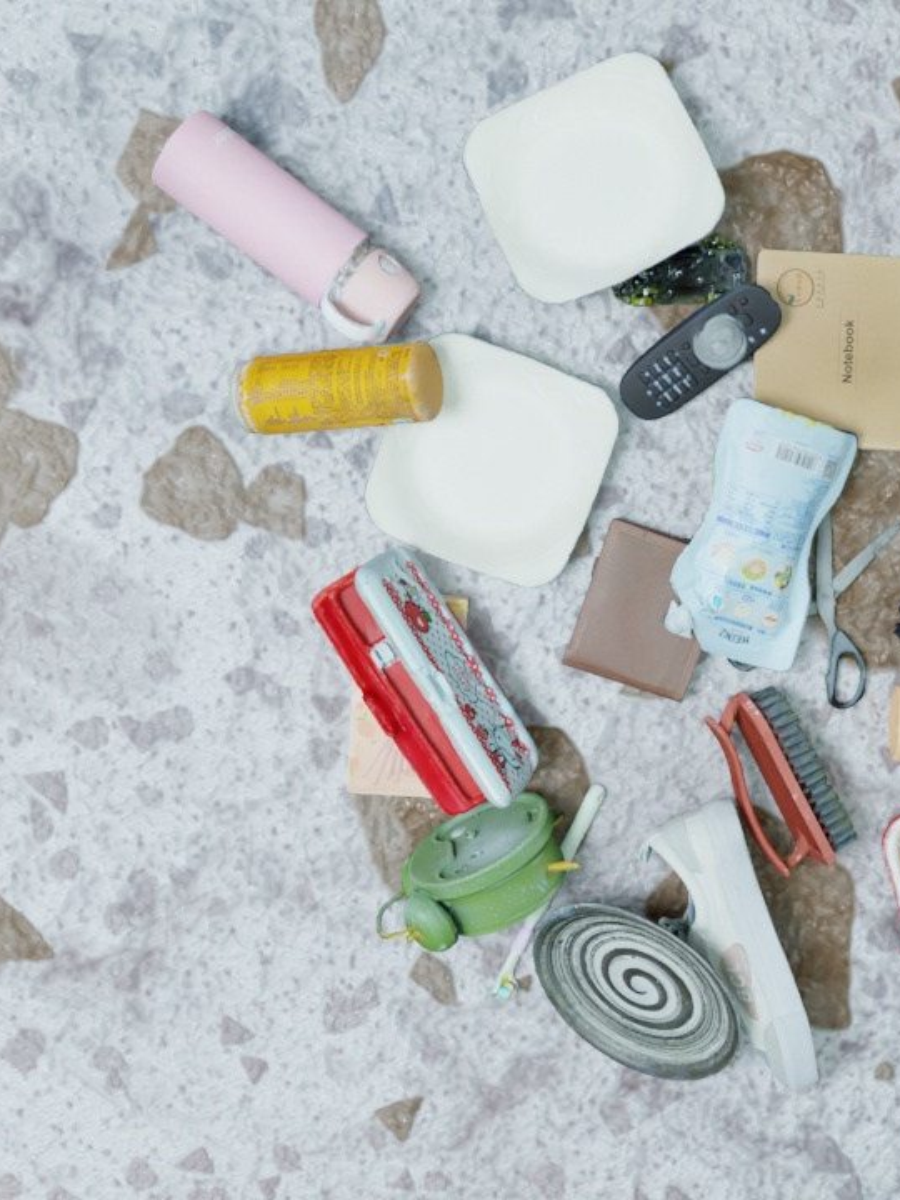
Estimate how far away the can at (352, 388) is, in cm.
110.3
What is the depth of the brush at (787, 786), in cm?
117.7
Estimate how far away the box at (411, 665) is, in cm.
110.8
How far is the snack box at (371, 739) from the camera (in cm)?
117.3
